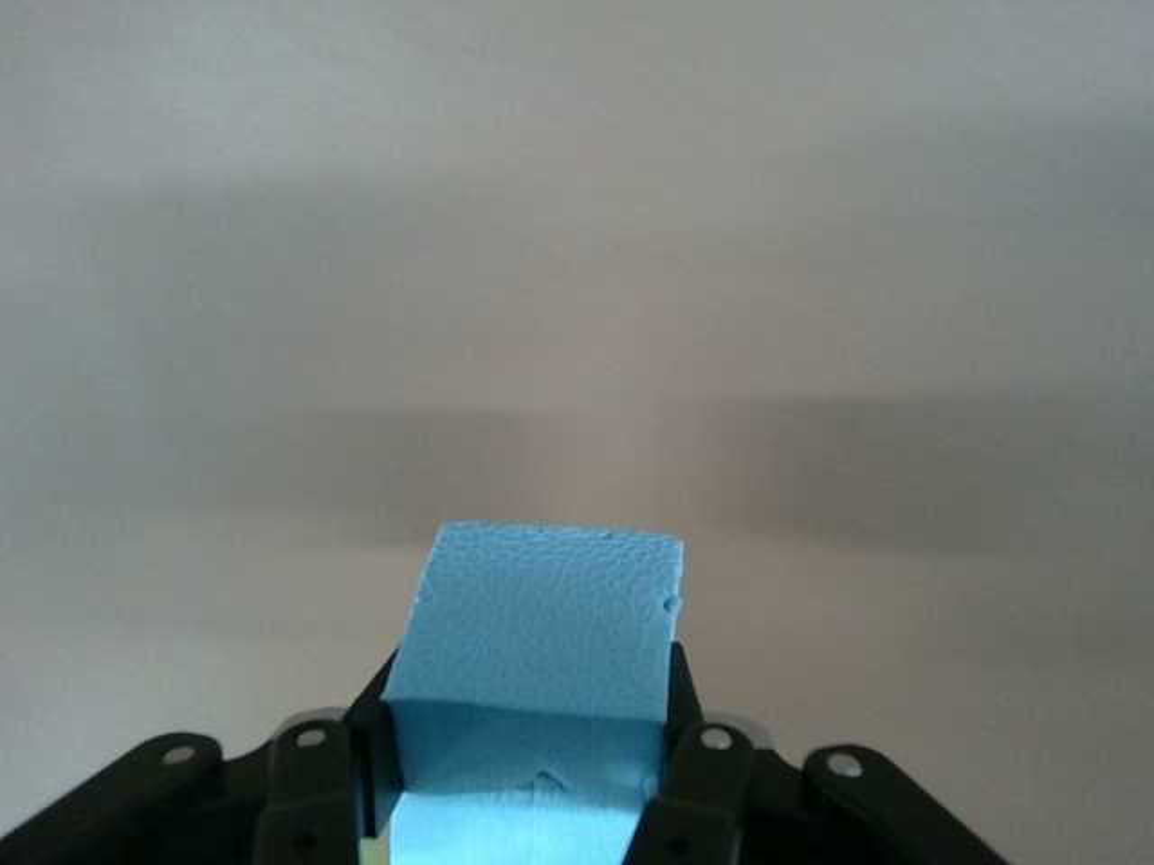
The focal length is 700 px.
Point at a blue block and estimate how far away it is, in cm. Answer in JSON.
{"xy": [527, 692], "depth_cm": 12.4}
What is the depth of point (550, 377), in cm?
29.6
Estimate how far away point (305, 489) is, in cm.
33.7
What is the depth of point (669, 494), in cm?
31.1
